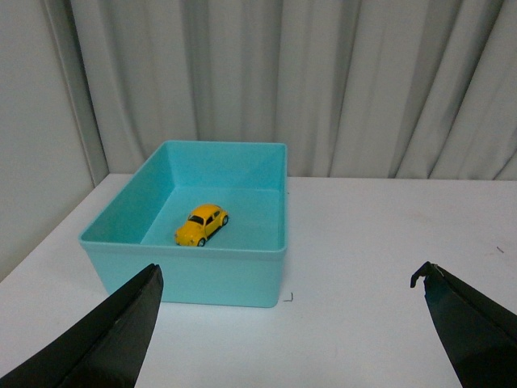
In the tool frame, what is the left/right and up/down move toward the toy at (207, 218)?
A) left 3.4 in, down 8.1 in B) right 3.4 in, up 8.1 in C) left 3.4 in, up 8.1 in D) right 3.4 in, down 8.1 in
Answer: A
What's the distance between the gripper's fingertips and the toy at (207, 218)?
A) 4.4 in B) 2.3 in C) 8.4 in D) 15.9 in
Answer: D
